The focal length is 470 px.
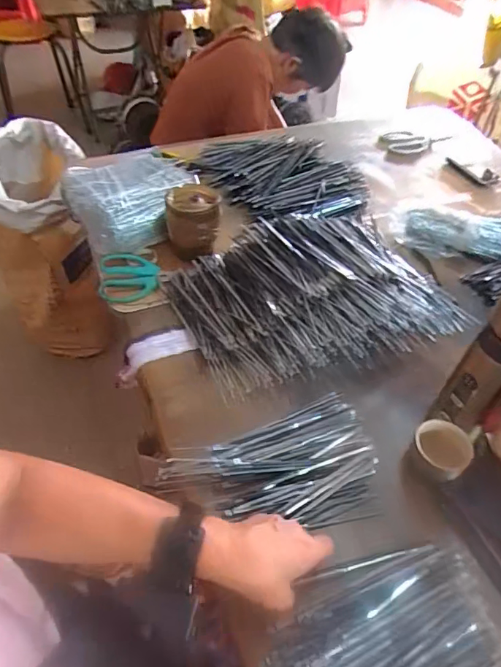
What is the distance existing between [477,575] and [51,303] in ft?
3.51

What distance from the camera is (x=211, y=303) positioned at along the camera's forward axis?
678 millimetres

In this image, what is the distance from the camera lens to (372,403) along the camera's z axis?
2.024ft

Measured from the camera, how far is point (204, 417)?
1.926ft

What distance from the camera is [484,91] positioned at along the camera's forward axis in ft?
4.70

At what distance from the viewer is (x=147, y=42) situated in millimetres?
1929

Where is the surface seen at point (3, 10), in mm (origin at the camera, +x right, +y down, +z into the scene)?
(-1058, -1383, 2025)

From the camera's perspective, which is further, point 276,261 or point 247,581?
point 276,261

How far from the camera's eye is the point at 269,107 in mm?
1290

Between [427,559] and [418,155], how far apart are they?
3.029 feet

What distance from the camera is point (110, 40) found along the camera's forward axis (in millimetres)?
2162

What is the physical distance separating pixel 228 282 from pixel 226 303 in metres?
0.03

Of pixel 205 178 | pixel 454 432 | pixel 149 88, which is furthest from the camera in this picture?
pixel 149 88

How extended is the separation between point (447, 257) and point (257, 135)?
1.583 ft

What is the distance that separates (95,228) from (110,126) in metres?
1.39

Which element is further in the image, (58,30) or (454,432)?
(58,30)

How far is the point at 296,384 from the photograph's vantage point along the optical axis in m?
0.62

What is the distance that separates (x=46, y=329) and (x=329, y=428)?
988 millimetres

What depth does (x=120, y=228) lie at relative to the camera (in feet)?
2.41

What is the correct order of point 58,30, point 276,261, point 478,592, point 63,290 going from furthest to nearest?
point 58,30 → point 63,290 → point 276,261 → point 478,592

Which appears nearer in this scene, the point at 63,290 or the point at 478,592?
the point at 478,592

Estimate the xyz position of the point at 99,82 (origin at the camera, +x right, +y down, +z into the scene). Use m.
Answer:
(-0.654, -1.088, 2.052)

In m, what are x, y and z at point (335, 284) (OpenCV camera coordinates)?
(0.113, -0.066, 0.629)
